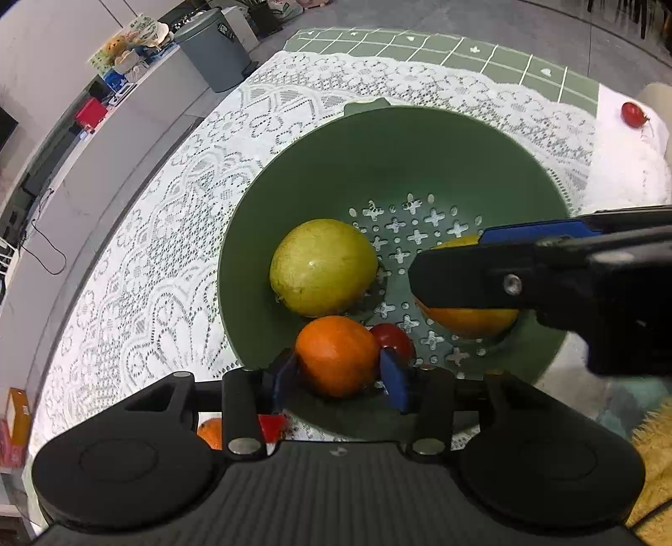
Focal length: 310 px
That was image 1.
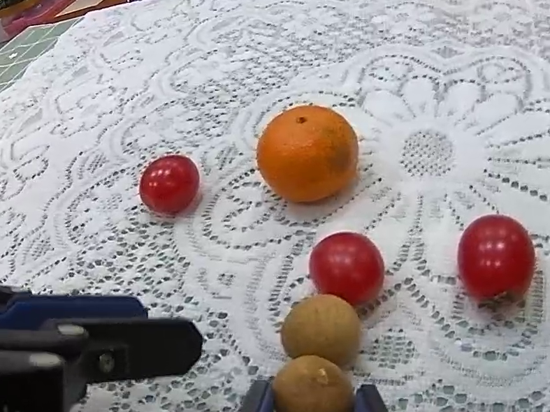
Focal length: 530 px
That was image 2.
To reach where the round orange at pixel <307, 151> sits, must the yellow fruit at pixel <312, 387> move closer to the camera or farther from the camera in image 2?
farther
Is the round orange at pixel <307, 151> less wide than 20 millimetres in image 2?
no
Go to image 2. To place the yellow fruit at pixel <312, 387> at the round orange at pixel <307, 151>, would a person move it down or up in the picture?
up
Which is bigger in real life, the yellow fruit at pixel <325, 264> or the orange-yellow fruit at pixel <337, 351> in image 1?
yellow fruit
